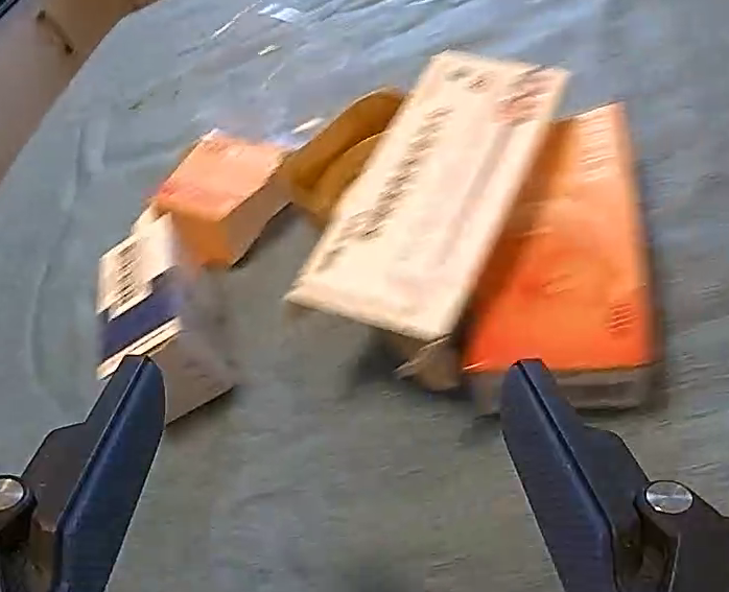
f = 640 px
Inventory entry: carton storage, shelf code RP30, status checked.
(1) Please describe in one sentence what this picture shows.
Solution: Several boxes in orange, cream, brown and white with dark blue lie on a grey-green covered surface, with two dark gripper fingers in the foreground.
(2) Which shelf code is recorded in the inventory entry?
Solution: The recorded shelf code is RP30.
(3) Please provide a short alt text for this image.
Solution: A robotic gripper faces a loose group of boxes on a covered surface.
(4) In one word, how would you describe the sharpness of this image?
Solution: Blurry
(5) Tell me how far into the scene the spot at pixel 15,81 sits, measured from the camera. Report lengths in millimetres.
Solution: 1155
